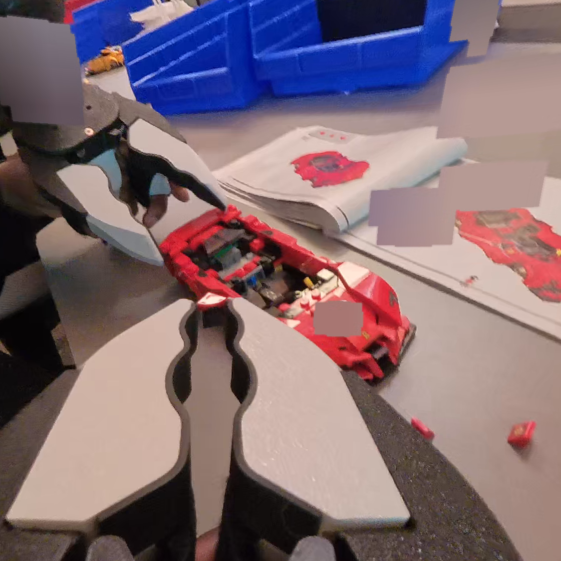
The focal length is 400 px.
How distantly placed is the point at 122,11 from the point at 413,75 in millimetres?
1399

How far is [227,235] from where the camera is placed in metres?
0.28

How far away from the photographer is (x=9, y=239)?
1.122ft

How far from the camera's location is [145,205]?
315 mm

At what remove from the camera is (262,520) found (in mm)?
67

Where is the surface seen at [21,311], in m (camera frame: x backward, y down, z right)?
(-0.388, 0.033, -0.278)

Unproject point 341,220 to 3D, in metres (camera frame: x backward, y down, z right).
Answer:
(-0.289, -0.037, 0.037)

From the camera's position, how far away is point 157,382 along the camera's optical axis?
8.6 centimetres

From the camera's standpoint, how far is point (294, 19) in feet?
1.90

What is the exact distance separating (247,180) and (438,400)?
0.889 ft

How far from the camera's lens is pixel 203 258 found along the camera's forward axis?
0.27 meters

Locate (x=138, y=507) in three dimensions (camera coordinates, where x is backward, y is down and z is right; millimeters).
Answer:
(-59, 38, -24)

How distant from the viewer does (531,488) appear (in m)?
0.15

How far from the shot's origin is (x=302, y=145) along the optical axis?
1.414 ft
